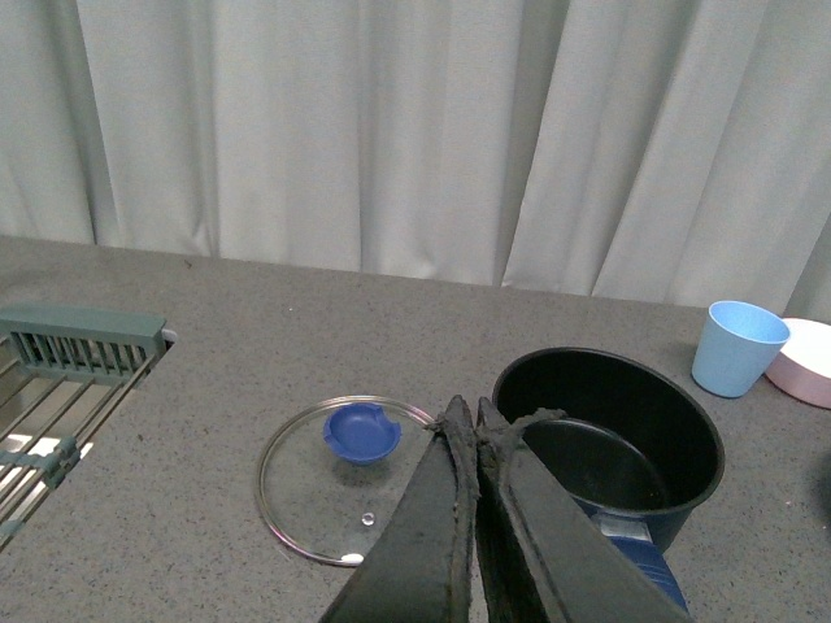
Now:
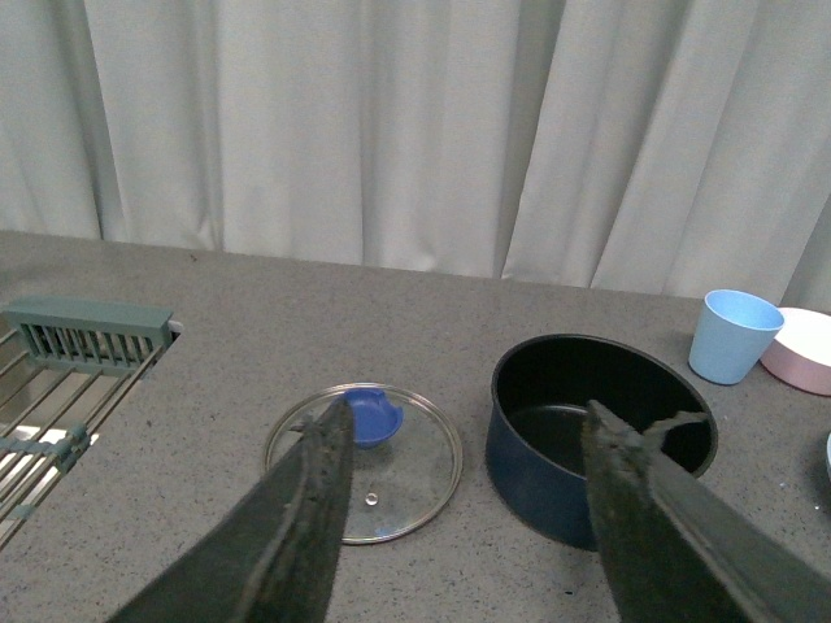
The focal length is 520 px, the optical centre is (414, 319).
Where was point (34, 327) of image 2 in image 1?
[24, 335]
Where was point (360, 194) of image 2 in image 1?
[358, 200]
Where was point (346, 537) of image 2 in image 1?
[340, 559]
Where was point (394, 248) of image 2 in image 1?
[392, 255]
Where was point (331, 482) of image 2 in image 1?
on the gripper
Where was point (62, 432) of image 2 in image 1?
[53, 444]
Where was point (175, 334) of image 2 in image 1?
[169, 343]
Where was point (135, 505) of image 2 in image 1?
[125, 524]
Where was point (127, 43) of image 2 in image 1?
[121, 45]
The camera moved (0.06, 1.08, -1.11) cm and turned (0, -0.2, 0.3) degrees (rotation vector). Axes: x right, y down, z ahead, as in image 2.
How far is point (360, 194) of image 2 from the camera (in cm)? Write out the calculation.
In image 1: (358, 200)
Lens distortion: small
Corrected for the turn = (358, 200) rotated by (0, 0.2, -0.3) degrees = (359, 200)
Disparity in y = 200 - 194 = 6 px, too small to triangulate
Depth ≈ 68.3 cm
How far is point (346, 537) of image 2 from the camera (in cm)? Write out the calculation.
In image 1: (340, 559)
Lens distortion: small
Corrected for the turn = (340, 559) rotated by (0, 0.2, -0.3) degrees = (343, 559)
Disparity in y = 559 - 537 = 22 px
Pixels from centre = 559 - 319 = 240 px
Depth = (focal length * move down - pixels from centre * move ahead) / disparity = (520 * 1.08 - 240 * (-1.11)) / 22 = (561.6 - (-266.4)) / 22 = 828 / 22 = 37.6 cm
